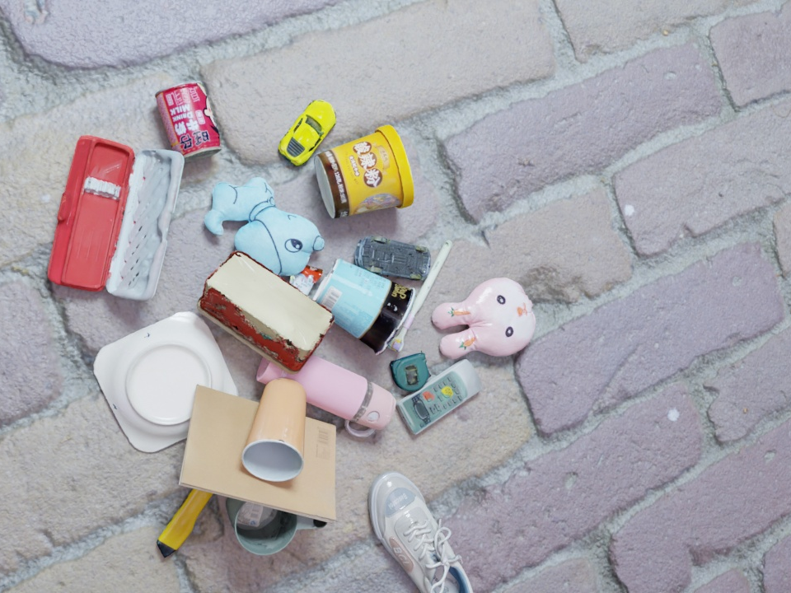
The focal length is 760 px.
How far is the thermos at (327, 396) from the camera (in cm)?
107.6
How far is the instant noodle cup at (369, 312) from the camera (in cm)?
107.2
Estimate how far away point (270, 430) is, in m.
0.949
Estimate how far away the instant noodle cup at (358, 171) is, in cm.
106.4
